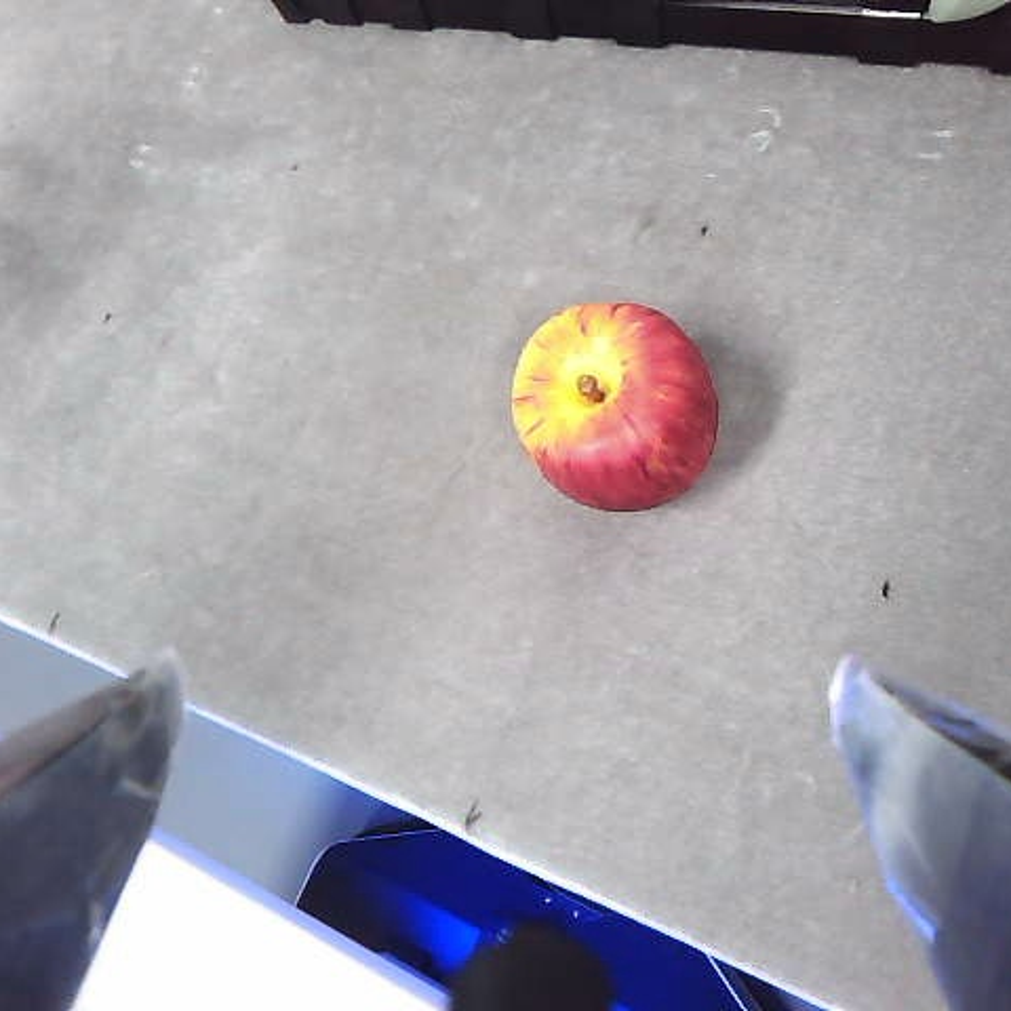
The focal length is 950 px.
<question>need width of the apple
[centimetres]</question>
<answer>7.0 cm</answer>
